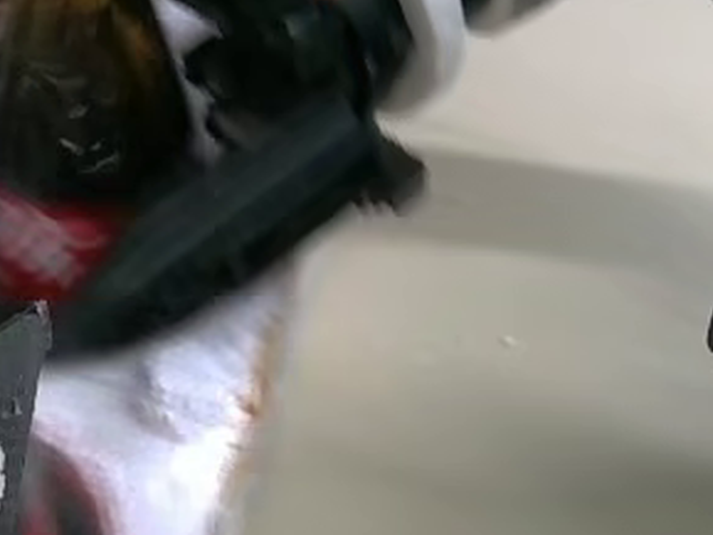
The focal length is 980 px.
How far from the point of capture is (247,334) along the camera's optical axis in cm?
19.4

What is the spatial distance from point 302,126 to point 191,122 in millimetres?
25

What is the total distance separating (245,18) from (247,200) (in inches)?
1.69

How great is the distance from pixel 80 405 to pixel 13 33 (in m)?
0.072

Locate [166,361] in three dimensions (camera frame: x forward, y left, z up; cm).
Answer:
(18.9, 3.7, -1.8)

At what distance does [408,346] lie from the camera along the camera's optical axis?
0.340 meters

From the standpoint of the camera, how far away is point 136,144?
19.2 cm

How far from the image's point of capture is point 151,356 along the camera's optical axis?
0.190 m

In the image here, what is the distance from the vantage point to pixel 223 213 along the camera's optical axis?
0.189 meters

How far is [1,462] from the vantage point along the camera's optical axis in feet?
0.279

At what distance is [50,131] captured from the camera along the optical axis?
0.186m

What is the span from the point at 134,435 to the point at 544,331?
0.691ft

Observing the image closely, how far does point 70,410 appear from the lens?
0.591ft

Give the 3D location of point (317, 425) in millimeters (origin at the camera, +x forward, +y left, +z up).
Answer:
(305, 12, -49)

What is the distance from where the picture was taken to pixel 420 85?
0.231 meters

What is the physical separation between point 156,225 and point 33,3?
0.048 metres

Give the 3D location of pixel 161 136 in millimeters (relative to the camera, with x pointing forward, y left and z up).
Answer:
(196, 40, 27)

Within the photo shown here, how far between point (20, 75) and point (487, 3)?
0.421ft
